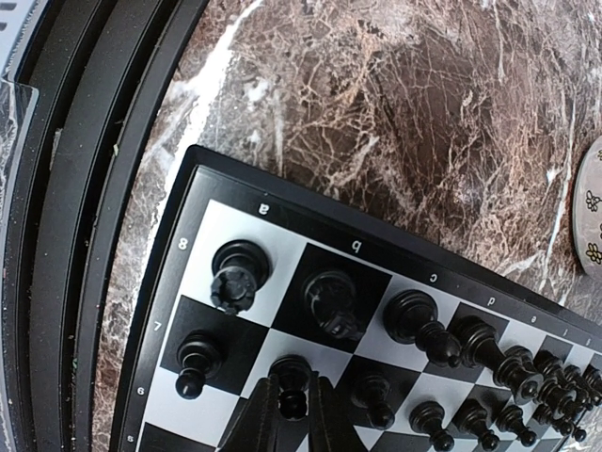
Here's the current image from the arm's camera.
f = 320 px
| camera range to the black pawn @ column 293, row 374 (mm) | 95 |
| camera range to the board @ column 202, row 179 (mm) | 95 |
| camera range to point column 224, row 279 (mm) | 75 |
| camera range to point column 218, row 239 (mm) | 98 |
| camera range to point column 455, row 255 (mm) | 106 |
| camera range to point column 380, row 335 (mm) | 107 |
